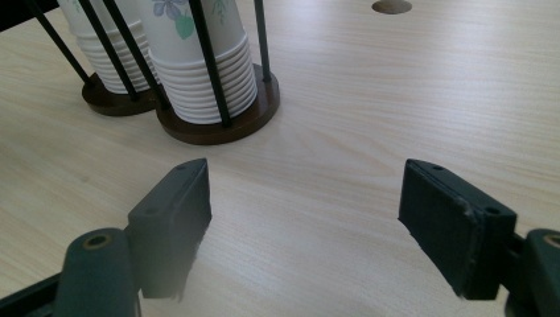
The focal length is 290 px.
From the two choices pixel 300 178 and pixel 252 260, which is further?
pixel 300 178

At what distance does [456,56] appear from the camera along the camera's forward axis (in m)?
0.28

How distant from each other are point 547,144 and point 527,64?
0.351 feet

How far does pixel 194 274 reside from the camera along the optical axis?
0.513 feet

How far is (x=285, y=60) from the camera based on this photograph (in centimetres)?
30.0

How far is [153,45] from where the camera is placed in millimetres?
187

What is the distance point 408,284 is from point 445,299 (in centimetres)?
1.7

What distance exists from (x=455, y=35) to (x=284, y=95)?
20.1cm

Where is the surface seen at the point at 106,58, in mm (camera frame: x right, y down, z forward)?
(-144, -83, 237)

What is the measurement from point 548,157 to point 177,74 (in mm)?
249

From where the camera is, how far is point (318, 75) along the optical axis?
27.4 cm

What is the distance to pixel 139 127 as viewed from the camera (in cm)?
24.8

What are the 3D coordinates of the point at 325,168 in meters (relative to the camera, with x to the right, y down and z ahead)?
(0.031, 0.007, 0.197)

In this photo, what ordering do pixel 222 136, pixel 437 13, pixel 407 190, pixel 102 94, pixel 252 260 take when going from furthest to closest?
1. pixel 437 13
2. pixel 102 94
3. pixel 222 136
4. pixel 252 260
5. pixel 407 190

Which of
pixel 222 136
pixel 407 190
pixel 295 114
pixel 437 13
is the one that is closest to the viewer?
pixel 407 190

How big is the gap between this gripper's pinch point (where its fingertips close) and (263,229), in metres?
0.07

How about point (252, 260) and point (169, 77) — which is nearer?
point (252, 260)

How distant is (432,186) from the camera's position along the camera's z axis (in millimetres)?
82

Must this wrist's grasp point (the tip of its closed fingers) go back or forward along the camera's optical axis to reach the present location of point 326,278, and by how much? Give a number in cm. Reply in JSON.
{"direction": "forward", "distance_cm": 3.6}

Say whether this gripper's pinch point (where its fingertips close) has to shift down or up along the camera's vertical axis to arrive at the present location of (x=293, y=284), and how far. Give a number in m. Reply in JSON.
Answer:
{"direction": "down", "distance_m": 0.058}

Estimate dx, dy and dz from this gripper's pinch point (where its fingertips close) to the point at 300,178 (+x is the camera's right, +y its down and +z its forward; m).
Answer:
(0.005, 0.007, 0.081)

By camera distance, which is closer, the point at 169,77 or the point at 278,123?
the point at 169,77

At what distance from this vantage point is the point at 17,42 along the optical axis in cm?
40.9

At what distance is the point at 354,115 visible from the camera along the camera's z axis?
0.23 metres

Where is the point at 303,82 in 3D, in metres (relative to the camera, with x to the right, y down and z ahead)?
(0.022, -0.071, 0.270)

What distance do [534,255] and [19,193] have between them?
0.943 feet

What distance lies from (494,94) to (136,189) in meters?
0.29
